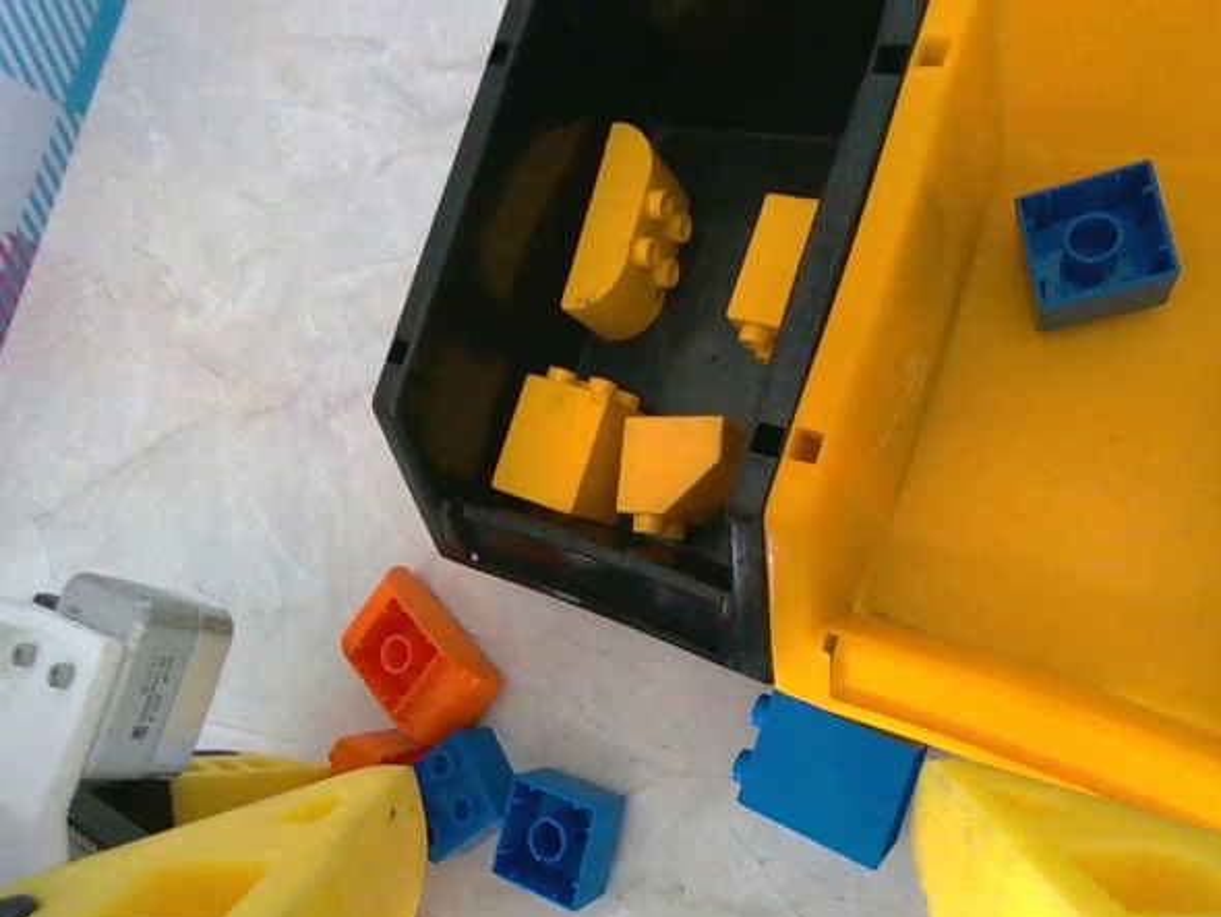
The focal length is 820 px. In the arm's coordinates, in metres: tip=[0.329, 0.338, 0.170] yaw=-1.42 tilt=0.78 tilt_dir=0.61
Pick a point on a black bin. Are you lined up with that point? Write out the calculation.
Black bin: pixel (445, 352)
Spot straight below the gripper: (862, 740)
Offset right in the picture ≈ -0.104 m
Offset up in the picture ≈ 0.107 m
Picture right, in the arm's axes = (cos(yaw), sin(yaw)) = (cos(-1.42), sin(-1.42)) = (0.150, -0.989)
Picture up, in the arm's axes = (-sin(yaw), cos(yaw)) = (0.989, 0.150)
Move = offset right · picture right + offset up · picture up = -0.104 · (0.150, -0.989) + 0.107 · (0.989, 0.150) = (0.090, 0.119) m
New position = tip + move = (0.329, 0.338) + (0.090, 0.119) = (0.419, 0.457) m
Length of the move = √(0.090² + 0.119²) = 0.149 m
Lined up (within 0.02 m)? 0.149 ≥ 0.02, so no
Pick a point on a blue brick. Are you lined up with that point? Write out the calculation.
Blue brick: pixel (828, 777)
Spot straight below the gripper: (862, 740)
Offset right in the picture ≈ -0.010 m
Offset up in the picture ≈ -0.010 m
Picture right, in the arm's axes = (cos(yaw), sin(yaw)) = (cos(-1.42), sin(-1.42)) = (0.150, -0.989)
Picture up, in the arm's axes = (-sin(yaw), cos(yaw)) = (0.989, 0.150)
Move = offset right · picture right + offset up · picture up = -0.010 · (0.150, -0.989) + (-0.010) · (0.989, 0.150) = (-0.011, 0.008) m
New position = tip + move = (0.329, 0.338) + (-0.011, 0.008) = (0.318, 0.346) m
Length of the move = √((-0.011)² + 0.008²) = 0.014 m
Lined up (within 0.02 m)? 0.014 < 0.02, so yes
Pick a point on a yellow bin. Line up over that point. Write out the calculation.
Yellow bin: pixel (973, 477)
Spot straight below the gripper: (862, 740)
Offset right in the picture ≈ 0.031 m
Offset up in the picture ≈ 0.069 m
Picture right, in the arm's axes = (cos(yaw), sin(yaw)) = (cos(-1.42), sin(-1.42)) = (0.150, -0.989)
Picture up, in the arm's axes = (-sin(yaw), cos(yaw)) = (0.989, 0.150)
Move = offset right · picture right + offset up · picture up = 0.031 · (0.150, -0.989) + 0.069 · (0.989, 0.150) = (0.073, -0.020) m
New position = tip + move = (0.329, 0.338) + (0.073, -0.020) = (0.402, 0.318) m
Length of the move = √(0.073² + (-0.020)²) = 0.076 m
Lined up to begin with (within 0.02 m)? 0.076 ≥ 0.02, so no
